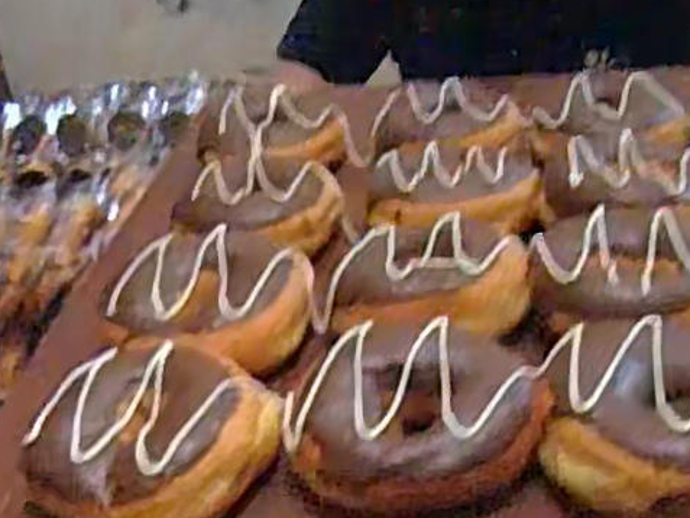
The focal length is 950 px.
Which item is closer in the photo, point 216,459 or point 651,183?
point 216,459

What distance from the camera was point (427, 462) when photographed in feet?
1.156

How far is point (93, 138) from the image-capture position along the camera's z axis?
2051mm

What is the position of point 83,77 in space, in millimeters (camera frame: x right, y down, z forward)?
(-618, -428, 2320)

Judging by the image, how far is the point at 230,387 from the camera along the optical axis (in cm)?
39.0

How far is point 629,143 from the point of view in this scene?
1.797ft

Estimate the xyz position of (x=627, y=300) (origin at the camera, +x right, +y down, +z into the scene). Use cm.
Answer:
(12.6, 1.8, 41.9)

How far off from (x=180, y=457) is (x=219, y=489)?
2.0 cm

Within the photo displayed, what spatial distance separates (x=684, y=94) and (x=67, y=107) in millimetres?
1731

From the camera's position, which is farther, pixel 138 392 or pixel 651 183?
pixel 651 183

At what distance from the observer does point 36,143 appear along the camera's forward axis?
2.075m

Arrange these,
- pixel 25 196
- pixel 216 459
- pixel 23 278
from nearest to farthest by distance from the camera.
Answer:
pixel 216 459 < pixel 23 278 < pixel 25 196

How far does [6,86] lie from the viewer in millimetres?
2340

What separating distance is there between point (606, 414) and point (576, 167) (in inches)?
8.14

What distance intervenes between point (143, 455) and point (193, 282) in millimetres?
127

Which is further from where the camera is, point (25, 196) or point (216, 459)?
point (25, 196)

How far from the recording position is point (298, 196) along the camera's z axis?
0.543 m

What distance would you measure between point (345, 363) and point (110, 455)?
98 millimetres

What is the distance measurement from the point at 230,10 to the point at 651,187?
1.867 m

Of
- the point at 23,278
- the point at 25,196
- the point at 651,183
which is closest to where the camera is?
the point at 651,183

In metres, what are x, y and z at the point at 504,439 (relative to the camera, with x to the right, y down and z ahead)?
(0.062, 0.070, 0.364)

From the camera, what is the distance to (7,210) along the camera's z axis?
1.056 metres

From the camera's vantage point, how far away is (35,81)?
2.328 m
